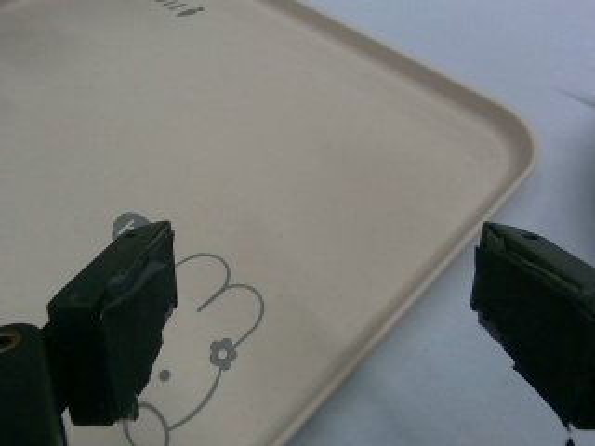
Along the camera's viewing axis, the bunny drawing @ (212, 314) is 17.2 cm out.
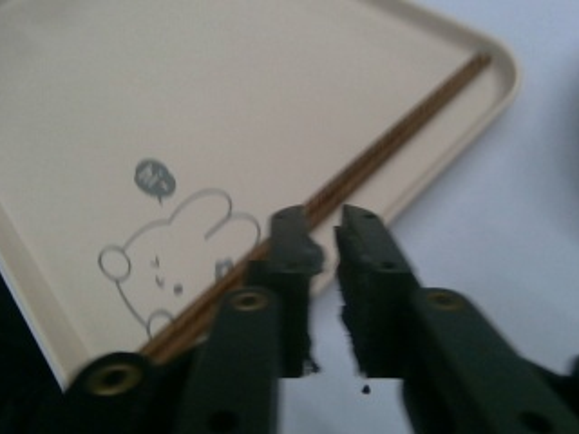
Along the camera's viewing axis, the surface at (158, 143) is 23.2 cm out.
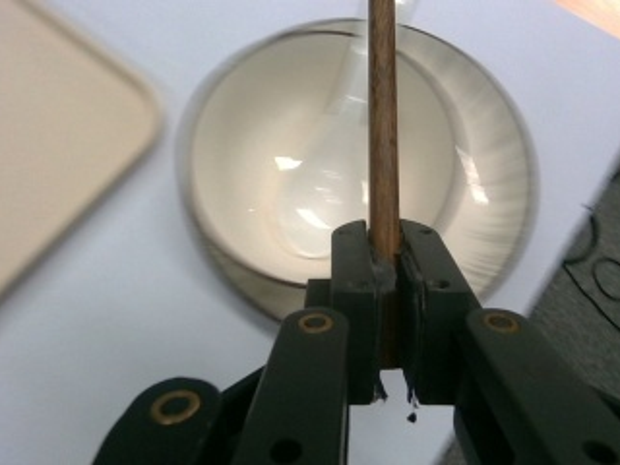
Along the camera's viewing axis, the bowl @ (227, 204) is 18.5 cm out.
